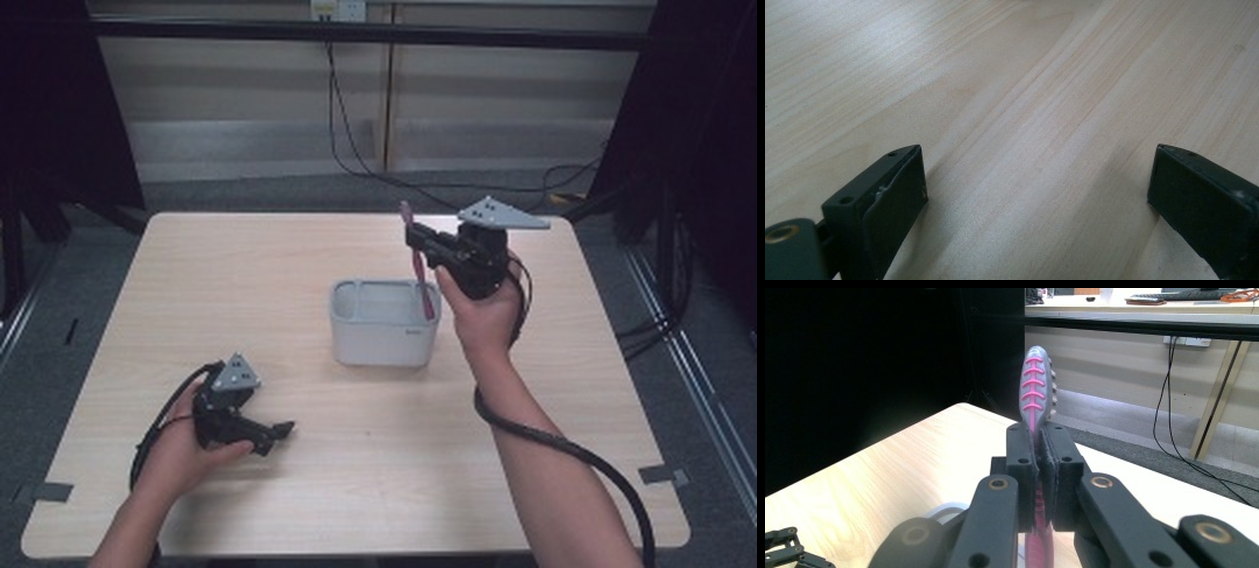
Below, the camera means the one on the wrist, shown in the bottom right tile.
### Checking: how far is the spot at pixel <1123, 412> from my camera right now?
1.60 m.

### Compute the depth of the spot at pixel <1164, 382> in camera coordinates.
1.24 m.

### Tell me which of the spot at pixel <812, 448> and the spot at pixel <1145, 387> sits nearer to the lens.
The spot at pixel <812, 448>.

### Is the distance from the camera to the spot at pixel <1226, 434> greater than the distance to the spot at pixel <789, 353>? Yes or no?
Yes.

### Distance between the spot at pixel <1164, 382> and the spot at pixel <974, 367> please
1.03 m.

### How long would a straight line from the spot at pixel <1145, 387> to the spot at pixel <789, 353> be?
1.55 m.

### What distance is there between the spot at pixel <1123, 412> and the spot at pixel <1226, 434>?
0.55 m.

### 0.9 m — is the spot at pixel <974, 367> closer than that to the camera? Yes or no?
No.

